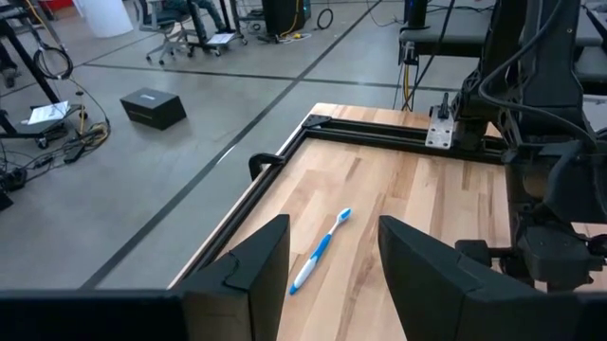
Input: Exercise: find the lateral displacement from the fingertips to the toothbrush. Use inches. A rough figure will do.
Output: 2 in right.
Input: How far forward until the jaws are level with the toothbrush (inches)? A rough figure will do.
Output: 15 in.
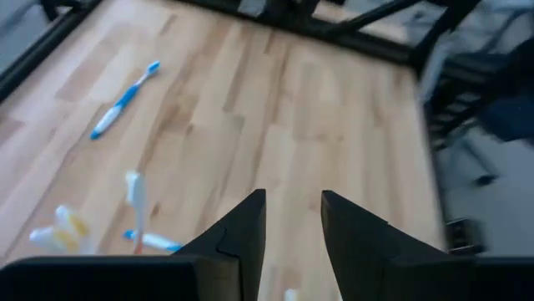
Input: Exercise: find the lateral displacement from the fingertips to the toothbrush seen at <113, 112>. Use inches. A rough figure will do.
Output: 10 in left.
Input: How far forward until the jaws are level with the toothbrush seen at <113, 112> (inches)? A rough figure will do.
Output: 13 in.
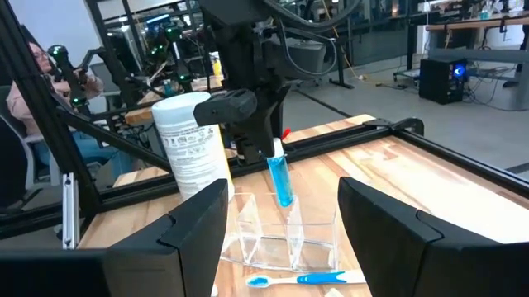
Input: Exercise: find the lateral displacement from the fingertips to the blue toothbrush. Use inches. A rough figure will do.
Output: 4 in right.
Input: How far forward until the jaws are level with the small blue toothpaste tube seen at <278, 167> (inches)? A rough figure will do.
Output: 8 in.
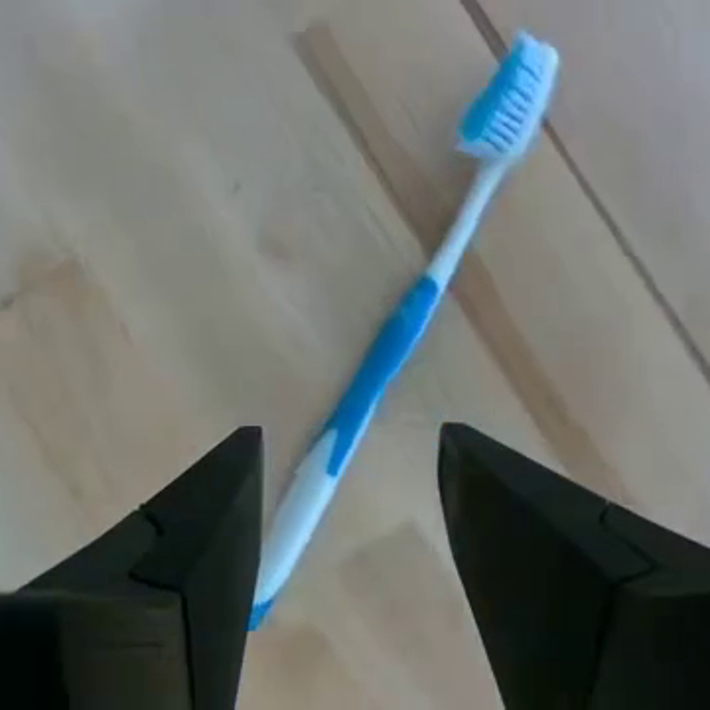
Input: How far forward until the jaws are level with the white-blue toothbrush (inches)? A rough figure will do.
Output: 3 in.
